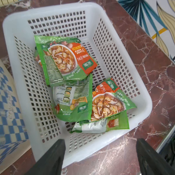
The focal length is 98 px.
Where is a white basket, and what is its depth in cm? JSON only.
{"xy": [54, 9], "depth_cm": 27.1}
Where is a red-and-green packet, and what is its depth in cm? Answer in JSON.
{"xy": [109, 99], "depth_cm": 27.6}
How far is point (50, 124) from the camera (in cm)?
23.6
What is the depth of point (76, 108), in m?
0.27
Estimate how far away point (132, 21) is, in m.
0.46
